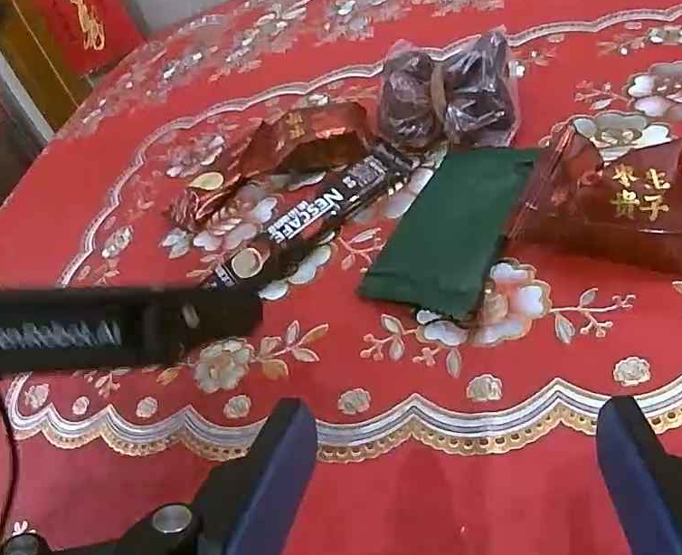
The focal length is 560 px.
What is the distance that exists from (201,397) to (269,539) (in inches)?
5.92

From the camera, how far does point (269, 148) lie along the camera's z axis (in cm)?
29.9

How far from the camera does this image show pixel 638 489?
0.08m

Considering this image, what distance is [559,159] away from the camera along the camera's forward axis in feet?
0.63

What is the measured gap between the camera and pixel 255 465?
95 mm

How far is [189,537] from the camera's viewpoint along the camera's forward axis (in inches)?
3.00

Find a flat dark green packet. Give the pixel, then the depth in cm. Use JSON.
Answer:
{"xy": [450, 234], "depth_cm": 21.9}

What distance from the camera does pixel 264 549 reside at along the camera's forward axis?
8.6cm

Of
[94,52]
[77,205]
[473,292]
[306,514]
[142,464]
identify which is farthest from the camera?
[94,52]

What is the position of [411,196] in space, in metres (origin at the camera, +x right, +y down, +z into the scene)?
(0.032, -0.038, 0.258)

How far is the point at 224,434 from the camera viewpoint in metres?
0.21

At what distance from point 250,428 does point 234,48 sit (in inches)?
16.18

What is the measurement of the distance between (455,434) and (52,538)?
0.19m

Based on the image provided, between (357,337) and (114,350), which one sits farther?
(357,337)

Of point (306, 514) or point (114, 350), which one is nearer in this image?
point (114, 350)

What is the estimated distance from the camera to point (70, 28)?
0.73 metres

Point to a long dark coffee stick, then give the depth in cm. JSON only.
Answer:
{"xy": [310, 221], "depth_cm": 26.3}

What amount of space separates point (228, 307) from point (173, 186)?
0.685 feet

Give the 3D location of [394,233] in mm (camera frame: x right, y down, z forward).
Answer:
(23, -19, 238)
